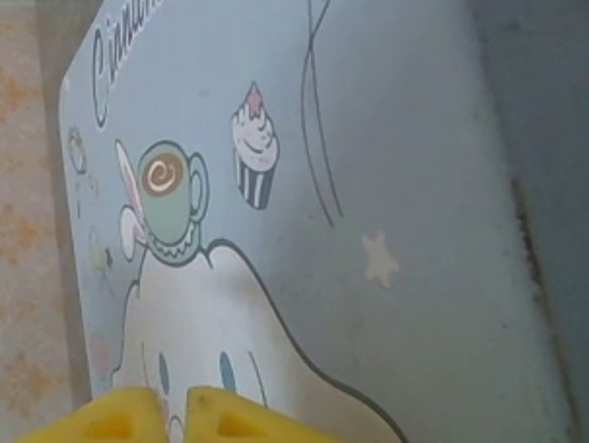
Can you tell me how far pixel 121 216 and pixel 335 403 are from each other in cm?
8.5

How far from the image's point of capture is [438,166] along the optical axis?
76mm

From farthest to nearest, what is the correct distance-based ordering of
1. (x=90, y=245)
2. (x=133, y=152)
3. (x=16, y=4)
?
(x=16, y=4) > (x=90, y=245) > (x=133, y=152)

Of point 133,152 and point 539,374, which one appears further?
point 133,152

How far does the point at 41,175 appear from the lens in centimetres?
73.5

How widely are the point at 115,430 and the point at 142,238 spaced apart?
0.077m

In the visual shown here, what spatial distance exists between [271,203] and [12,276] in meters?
0.666

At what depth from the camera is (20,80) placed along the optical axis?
28.91 inches

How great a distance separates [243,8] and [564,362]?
0.215 feet

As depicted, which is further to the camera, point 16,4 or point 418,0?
point 16,4

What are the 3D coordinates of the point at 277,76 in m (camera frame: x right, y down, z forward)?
(-0.002, -0.019, 0.101)

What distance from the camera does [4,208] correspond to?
2.348 ft

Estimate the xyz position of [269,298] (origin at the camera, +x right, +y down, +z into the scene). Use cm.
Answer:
(-0.4, 1.1, 10.8)

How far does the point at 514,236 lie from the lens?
2.73 inches

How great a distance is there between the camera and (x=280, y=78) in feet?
0.328

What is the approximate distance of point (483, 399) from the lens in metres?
0.073

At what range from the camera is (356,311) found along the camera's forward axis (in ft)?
0.296

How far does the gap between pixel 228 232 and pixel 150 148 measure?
0.121 feet

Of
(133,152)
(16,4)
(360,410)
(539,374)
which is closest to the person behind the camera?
(539,374)

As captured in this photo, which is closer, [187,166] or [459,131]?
[459,131]

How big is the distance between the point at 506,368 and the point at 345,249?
2.6 cm

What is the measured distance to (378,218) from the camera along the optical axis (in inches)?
3.35

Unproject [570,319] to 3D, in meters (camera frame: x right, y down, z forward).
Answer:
(0.023, 0.008, 0.069)
